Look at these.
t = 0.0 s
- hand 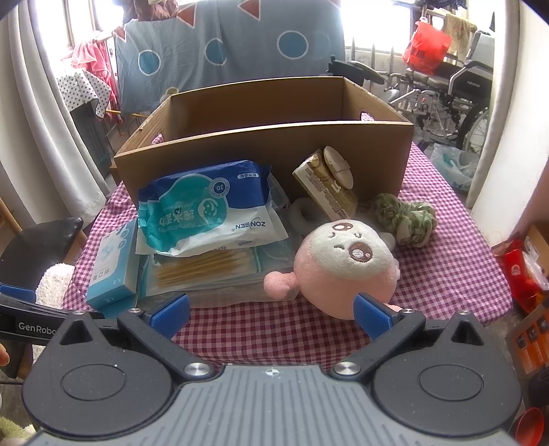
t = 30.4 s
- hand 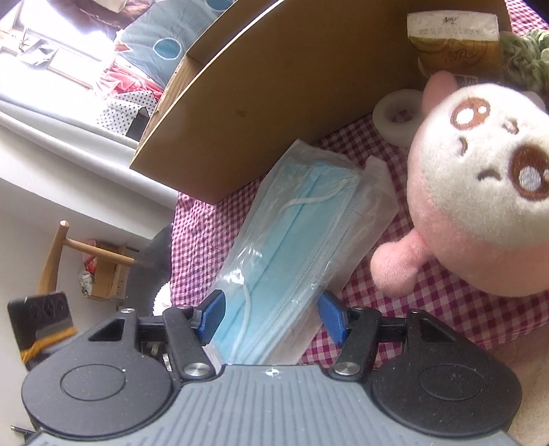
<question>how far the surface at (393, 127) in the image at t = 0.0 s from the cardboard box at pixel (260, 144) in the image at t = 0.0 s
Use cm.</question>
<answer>15 centimetres</answer>
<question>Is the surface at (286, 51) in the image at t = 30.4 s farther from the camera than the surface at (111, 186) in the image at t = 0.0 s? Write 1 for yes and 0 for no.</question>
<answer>0</answer>
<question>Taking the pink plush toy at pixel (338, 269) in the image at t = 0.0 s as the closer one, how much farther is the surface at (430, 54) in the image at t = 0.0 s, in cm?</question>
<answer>70 centimetres</answer>
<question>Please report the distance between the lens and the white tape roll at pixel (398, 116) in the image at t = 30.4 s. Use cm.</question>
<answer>15 centimetres</answer>
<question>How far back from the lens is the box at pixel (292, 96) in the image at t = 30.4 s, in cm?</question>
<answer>15 centimetres</answer>
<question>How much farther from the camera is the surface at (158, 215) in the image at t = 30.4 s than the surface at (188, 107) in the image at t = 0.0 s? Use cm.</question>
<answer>69 centimetres</answer>
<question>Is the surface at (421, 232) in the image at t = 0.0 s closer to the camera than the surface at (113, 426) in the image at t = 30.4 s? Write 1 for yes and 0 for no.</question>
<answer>0</answer>
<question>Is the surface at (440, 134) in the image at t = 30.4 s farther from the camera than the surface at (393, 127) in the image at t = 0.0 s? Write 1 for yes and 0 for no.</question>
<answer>0</answer>
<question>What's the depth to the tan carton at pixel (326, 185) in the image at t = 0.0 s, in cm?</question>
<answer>23 centimetres</answer>
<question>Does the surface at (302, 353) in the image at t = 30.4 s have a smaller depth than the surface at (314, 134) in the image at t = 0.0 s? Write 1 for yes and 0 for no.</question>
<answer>1</answer>
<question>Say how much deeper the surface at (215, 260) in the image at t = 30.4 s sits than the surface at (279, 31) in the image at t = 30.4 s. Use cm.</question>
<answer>13 centimetres</answer>
